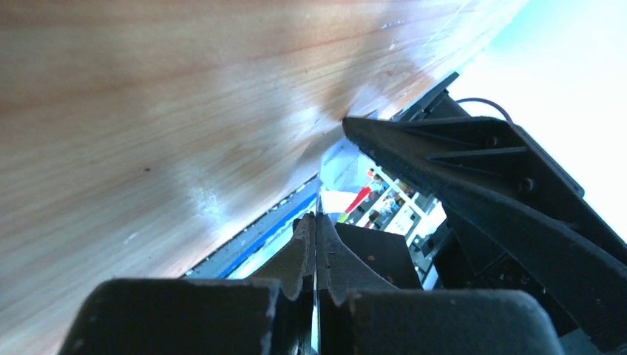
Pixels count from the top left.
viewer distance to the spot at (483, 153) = 13.6 cm
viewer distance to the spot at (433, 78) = 31.5 cm
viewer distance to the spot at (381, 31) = 9.1 cm
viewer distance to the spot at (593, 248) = 10.0 cm
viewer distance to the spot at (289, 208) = 25.2 cm
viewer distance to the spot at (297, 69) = 7.0 cm
